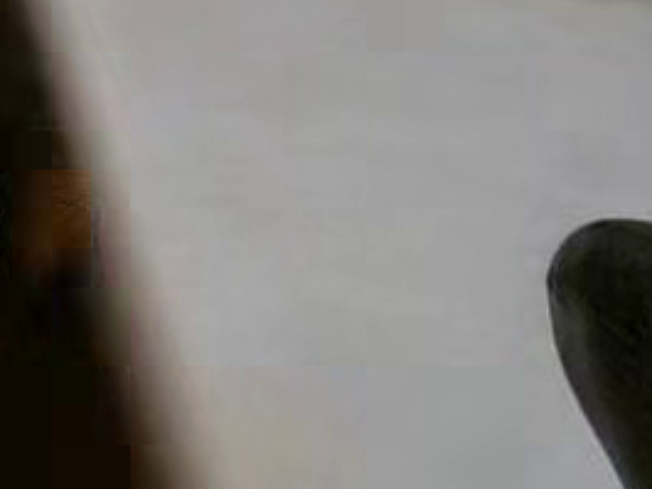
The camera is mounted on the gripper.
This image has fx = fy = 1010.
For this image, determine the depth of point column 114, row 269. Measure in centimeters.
Roughly 21.9 centimeters.
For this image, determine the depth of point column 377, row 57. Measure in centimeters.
Roughly 28.4 centimeters.
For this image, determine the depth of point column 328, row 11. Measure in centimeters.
Roughly 30.8 centimeters.
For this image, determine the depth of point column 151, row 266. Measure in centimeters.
Roughly 20.4 centimeters.
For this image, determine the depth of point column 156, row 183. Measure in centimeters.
Roughly 22.4 centimeters.
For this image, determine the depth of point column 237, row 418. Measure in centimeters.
Roughly 17.2 centimeters.
